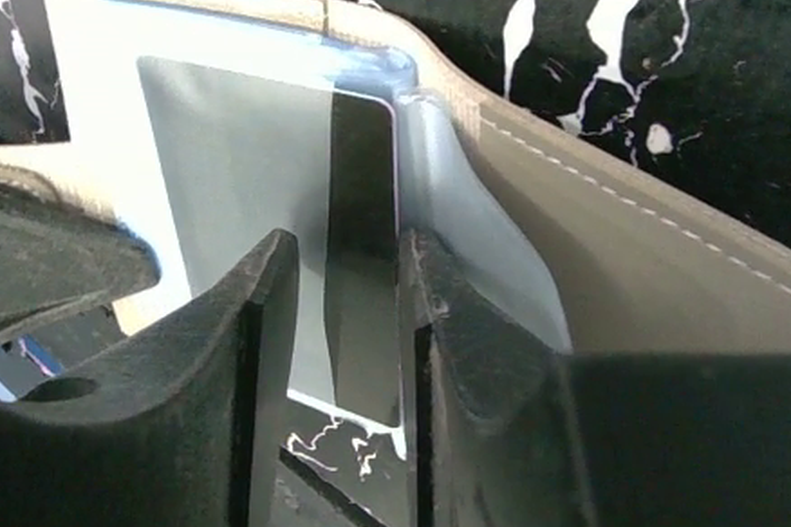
**Question:** Which side of the fingers is the wallet near (678, 286) on, and how far over (centimetres)?
**Answer:** 5 right

